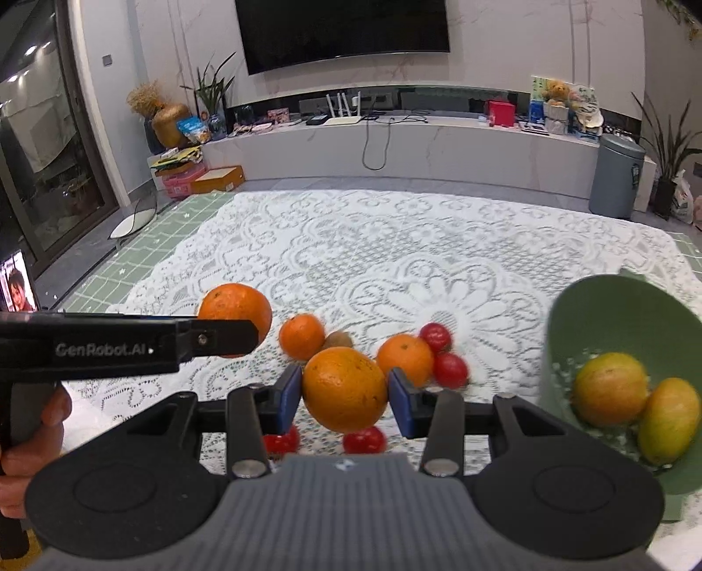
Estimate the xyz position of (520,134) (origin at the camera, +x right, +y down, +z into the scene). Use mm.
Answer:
(861, -794, 1320)

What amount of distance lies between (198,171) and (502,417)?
2348 millimetres

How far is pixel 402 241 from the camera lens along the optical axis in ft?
1.449

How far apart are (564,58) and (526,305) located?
1.805 m

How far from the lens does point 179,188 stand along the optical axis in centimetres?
198.2

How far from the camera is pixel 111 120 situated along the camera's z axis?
1876mm

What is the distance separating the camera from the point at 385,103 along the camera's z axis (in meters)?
1.678

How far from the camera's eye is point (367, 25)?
131.2 centimetres

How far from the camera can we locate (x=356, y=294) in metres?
0.370

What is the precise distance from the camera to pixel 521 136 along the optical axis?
132.4 centimetres

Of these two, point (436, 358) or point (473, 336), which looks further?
point (473, 336)

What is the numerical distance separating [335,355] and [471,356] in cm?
18.3

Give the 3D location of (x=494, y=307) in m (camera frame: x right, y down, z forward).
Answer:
(0.158, 0.013, 0.324)

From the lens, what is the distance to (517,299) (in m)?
0.329

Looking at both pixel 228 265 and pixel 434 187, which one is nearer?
pixel 228 265

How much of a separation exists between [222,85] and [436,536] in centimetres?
243.8

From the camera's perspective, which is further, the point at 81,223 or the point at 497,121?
the point at 81,223

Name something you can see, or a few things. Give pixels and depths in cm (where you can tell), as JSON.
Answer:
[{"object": "green mat", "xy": [145, 259], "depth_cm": 51.9}, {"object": "white lace cloth", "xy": [395, 245]}, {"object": "grey bin", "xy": [617, 175], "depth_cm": 104.4}, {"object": "kiwi", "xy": [338, 339]}, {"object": "green bowl", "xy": [566, 333], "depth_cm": 22.6}, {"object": "TV bench", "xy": [438, 145], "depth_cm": 151.7}]
